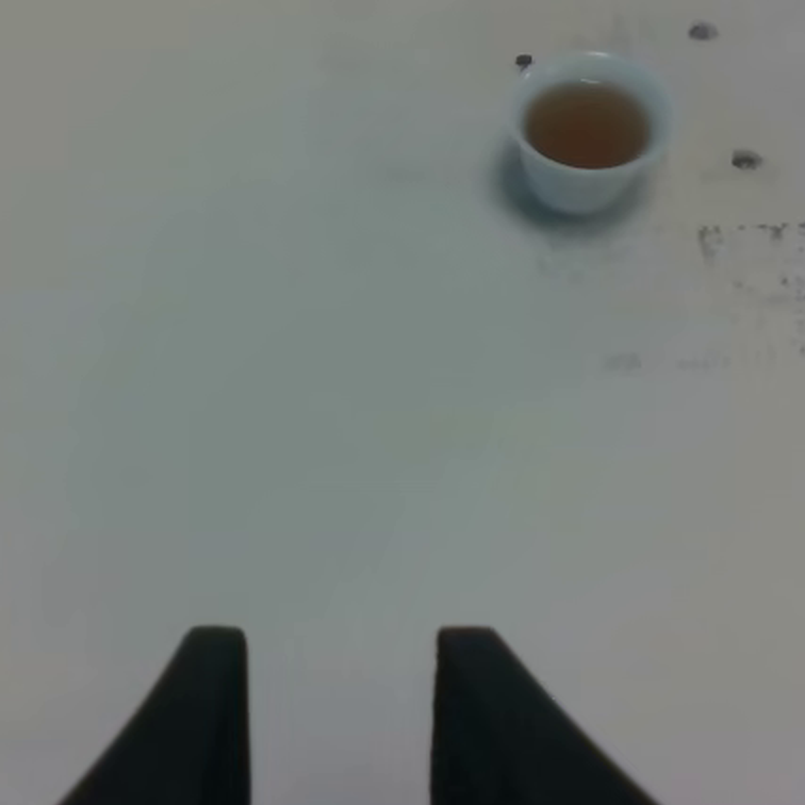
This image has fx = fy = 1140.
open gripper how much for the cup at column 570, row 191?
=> approx. 5.2 cm
